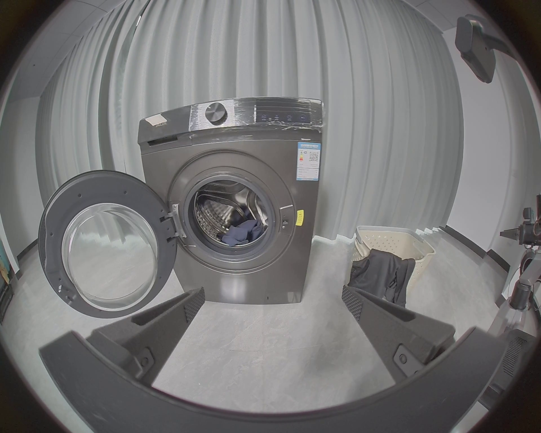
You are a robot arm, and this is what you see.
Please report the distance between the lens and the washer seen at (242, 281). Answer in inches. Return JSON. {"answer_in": 22.9}
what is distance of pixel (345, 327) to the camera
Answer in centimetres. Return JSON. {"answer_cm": 51.7}
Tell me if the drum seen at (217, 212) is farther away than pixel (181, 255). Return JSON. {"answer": true}
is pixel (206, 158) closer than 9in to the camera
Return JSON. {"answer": false}
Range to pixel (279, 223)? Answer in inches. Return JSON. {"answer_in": 19.0}
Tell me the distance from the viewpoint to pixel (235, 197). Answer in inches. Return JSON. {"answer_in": 29.4}
